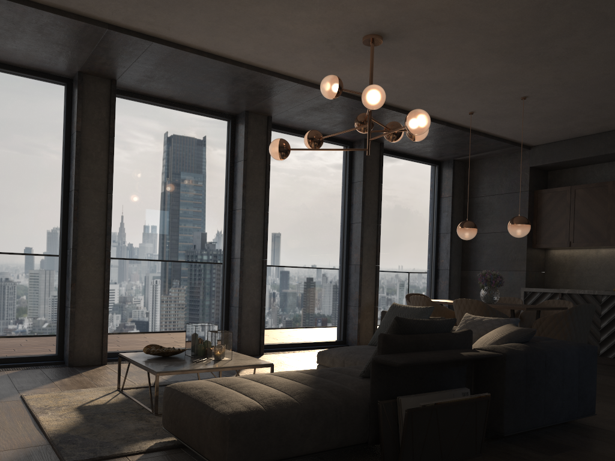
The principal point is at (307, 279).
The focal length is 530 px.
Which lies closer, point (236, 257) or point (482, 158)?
point (236, 257)

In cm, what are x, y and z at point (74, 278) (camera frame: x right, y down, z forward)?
(-237, -1, 540)

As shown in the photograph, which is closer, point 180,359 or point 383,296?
point 180,359

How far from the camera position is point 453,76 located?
5305 mm

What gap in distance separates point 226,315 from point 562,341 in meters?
3.99

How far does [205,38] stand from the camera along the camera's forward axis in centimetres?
463

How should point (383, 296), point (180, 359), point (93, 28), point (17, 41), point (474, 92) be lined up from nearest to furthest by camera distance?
point (180, 359), point (93, 28), point (17, 41), point (474, 92), point (383, 296)

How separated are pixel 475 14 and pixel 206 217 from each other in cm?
376

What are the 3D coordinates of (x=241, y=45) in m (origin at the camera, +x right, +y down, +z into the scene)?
(-0.59, -2.10, 4.75)

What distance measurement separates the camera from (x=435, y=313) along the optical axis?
5768mm

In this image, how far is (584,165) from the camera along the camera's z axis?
25.3 ft

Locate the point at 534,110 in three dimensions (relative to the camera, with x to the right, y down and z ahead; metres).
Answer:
(2.68, -1.99, 6.26)

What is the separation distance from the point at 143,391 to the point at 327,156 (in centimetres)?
449

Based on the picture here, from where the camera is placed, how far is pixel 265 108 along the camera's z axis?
6362 mm

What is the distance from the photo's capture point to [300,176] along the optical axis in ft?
24.0

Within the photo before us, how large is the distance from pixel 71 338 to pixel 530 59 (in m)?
5.18

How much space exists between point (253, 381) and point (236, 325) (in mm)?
3433

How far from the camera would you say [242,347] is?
6.56 meters

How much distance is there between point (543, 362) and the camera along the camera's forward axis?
3446 millimetres

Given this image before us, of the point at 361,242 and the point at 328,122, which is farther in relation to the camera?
the point at 361,242

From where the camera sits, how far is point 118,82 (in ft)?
18.6

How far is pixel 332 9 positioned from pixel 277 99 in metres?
2.04

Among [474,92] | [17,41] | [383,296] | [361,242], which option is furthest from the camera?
[383,296]
